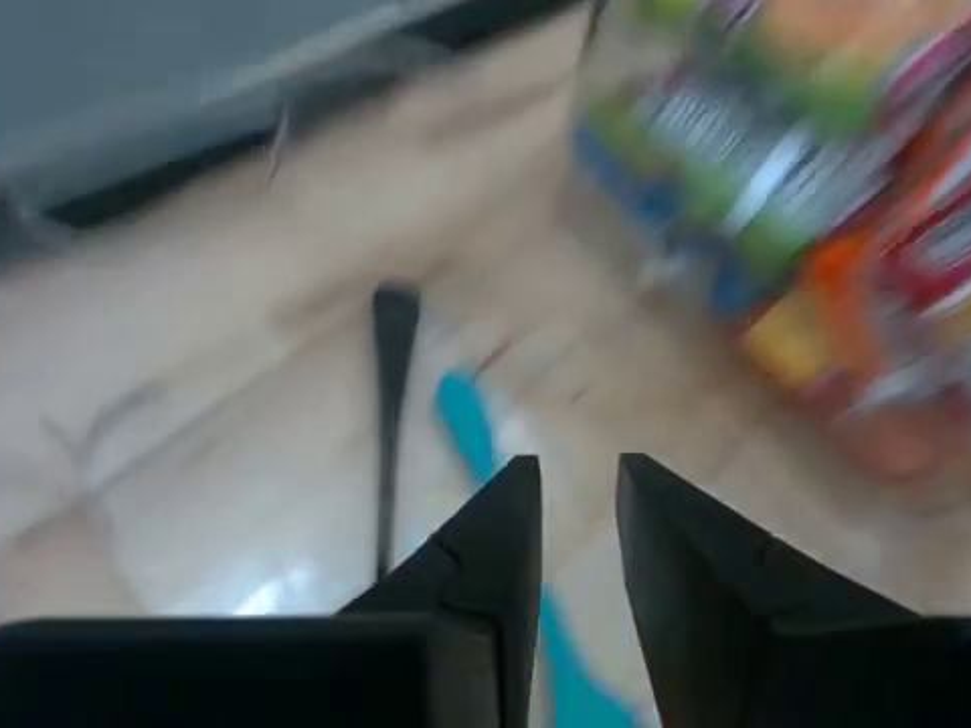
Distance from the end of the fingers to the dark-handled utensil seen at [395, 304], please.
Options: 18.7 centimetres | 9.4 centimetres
18.7 centimetres
